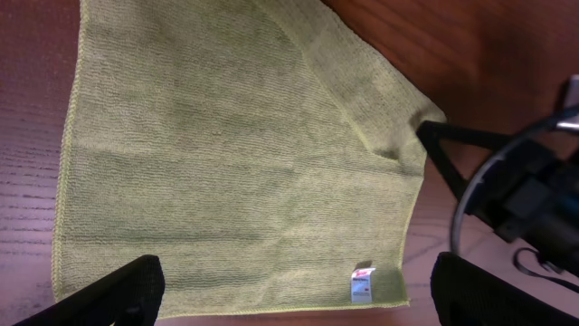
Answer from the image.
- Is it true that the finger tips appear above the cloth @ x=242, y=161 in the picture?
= no
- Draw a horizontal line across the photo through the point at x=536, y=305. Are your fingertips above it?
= yes
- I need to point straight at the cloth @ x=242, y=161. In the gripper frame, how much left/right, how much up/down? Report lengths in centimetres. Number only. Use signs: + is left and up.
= +3.8, -2.6
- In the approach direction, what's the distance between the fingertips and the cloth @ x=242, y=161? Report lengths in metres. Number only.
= 0.134
